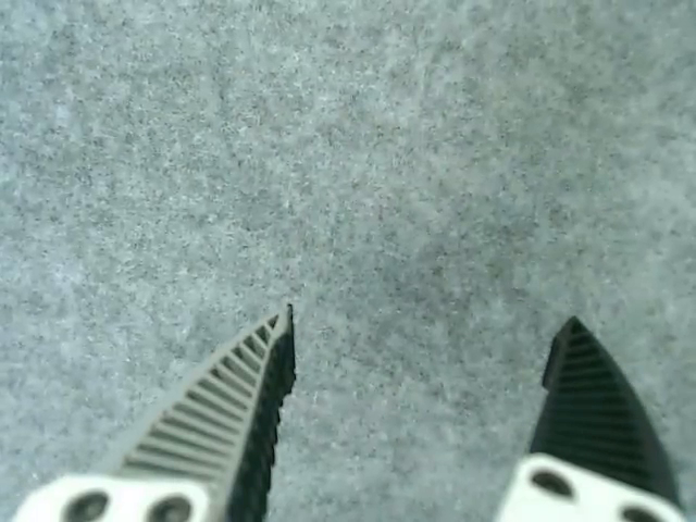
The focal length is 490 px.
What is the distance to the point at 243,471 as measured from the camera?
0.081m

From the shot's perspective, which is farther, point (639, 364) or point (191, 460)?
point (639, 364)

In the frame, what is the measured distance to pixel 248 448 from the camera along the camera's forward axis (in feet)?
0.279

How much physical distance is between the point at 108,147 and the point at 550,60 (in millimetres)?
148

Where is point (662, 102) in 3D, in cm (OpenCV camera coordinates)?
(10.4, -5.4, 16.2)

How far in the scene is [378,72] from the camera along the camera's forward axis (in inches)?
6.33

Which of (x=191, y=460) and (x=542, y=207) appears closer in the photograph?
(x=191, y=460)

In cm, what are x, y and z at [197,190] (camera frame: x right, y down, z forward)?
(-5.0, -2.5, 16.4)

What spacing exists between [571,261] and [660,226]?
3.2 centimetres

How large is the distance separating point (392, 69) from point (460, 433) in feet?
0.411

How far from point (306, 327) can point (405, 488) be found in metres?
0.067

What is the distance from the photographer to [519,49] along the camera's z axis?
160 mm

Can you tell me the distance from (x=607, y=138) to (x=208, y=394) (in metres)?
0.148

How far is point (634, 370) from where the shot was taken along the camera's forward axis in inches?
6.61

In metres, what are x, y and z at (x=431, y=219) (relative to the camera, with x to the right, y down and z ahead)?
(0.028, -0.015, 0.165)

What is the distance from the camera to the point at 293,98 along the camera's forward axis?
0.162 meters

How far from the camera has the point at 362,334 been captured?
0.168 m

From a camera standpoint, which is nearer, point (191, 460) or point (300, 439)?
point (191, 460)

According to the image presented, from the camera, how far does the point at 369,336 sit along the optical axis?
16.8cm

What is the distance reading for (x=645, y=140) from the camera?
0.163 meters

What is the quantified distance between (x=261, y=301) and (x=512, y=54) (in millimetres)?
116
